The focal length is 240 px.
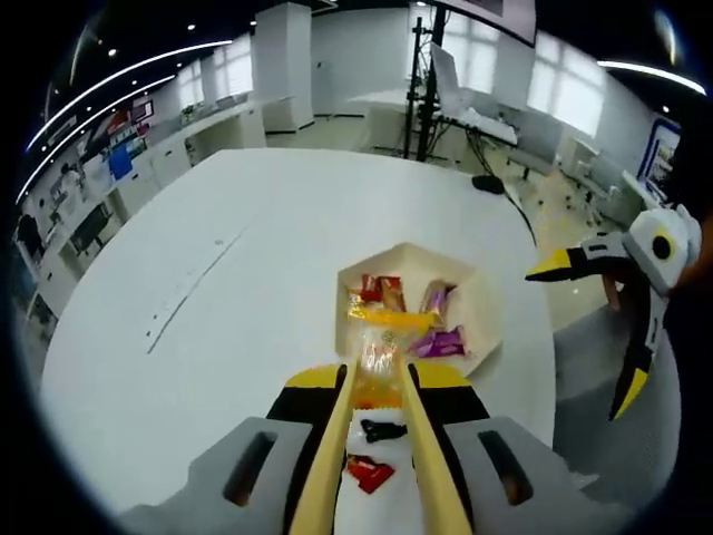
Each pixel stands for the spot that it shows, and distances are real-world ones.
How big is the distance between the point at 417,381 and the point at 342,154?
0.722 meters

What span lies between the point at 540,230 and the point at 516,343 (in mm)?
1974

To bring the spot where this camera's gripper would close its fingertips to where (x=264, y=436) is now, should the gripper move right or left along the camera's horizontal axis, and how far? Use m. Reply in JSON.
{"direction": "left", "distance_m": 0.031}

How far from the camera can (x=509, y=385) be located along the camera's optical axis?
22.8 cm

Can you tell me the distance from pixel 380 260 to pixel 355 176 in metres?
0.327

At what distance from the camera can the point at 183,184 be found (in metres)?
0.610

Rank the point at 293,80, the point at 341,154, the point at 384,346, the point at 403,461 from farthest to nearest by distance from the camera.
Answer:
1. the point at 293,80
2. the point at 341,154
3. the point at 403,461
4. the point at 384,346

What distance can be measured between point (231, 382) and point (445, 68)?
95.5cm

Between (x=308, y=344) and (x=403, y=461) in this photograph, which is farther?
(x=308, y=344)

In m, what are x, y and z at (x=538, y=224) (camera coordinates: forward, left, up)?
(1.760, -1.512, 0.362)

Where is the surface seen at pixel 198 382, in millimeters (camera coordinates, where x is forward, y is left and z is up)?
(212, 226, -153)

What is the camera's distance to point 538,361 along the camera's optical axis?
9.63 inches

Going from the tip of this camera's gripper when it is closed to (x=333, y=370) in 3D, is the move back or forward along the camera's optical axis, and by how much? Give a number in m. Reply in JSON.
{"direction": "back", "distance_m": 0.027}

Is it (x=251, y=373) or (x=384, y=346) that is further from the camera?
(x=251, y=373)

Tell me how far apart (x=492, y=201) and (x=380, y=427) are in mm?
539

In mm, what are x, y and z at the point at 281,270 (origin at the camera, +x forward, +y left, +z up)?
(350, 145, -10)

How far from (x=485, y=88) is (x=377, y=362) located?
4.609 m

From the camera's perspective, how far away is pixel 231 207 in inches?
18.74

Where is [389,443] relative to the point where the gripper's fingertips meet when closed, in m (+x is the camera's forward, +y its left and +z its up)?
(0.066, -0.018, -0.134)

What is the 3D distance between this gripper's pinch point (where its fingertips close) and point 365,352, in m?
0.003

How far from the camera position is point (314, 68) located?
331.8cm

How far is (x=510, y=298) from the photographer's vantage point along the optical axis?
32.1cm

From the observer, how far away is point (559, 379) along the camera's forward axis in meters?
0.231

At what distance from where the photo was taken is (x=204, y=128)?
1669 mm

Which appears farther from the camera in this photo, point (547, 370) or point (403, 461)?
point (547, 370)

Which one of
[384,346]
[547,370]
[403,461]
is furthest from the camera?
[547,370]

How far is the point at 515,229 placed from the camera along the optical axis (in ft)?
1.460
